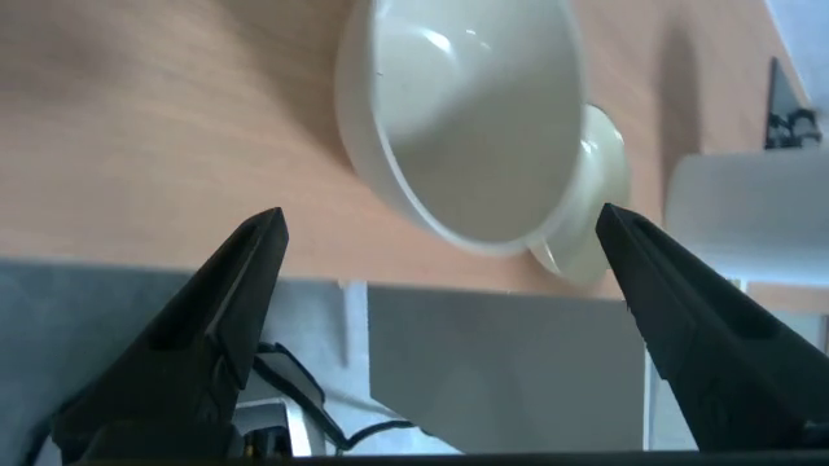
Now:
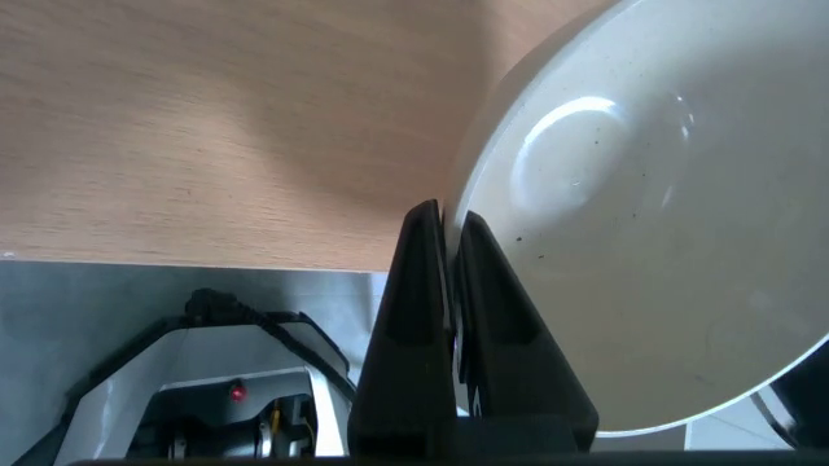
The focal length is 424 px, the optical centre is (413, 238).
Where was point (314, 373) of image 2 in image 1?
[290, 404]
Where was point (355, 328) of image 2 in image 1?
[331, 361]
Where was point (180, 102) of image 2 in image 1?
[203, 140]
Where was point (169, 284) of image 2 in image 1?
[142, 319]
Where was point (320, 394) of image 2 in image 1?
[295, 427]
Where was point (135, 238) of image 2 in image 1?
[165, 244]
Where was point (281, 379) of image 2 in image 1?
[255, 411]
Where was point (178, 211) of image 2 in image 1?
[198, 223]
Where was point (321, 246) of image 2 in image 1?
[309, 255]
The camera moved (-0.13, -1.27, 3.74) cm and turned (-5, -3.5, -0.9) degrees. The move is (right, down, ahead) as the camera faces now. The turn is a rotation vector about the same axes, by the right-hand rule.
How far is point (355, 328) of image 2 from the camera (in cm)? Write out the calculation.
Same point in image 1: (331, 361)
Lens distortion: small
Corrected for the turn = (331, 361) rotated by (5, 3.5, 0.9) degrees = (357, 320)
Disparity in y = 320 - 328 = -8 px, too small to triangulate
Depth by eye ≈ 109.6 cm
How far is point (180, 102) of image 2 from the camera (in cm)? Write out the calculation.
Same point in image 1: (203, 140)
Lens distortion: small
Corrected for the turn = (203, 140) rotated by (5, 3.5, 0.9) degrees = (232, 100)
Disparity in x = 232 - 180 = 52 px
Pixels from centre = 232 - 413 = -181 px
Depth = (focal length × move right - pixels from centre × move ahead) / disparity = (424 × (-0.13) - (-181) × 3.74) / 52 = (-55.12 - (-676.94)) / 52 = 621.82 / 52 = 12.0 cm
